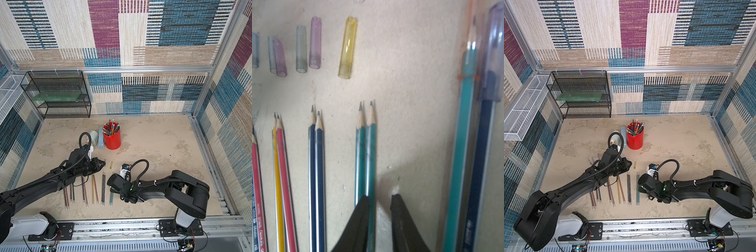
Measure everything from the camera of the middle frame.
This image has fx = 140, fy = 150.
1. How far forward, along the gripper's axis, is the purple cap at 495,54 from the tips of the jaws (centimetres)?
About 2.2 centimetres.
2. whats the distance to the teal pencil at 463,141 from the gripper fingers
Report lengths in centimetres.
About 6.4 centimetres.
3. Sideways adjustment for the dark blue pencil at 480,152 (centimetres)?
I'd say 5.3 centimetres to the right.
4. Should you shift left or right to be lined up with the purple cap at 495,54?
From what I can see, right.
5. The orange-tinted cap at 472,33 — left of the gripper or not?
nope
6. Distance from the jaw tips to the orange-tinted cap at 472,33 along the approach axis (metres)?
The orange-tinted cap at 472,33: 0.036 metres.
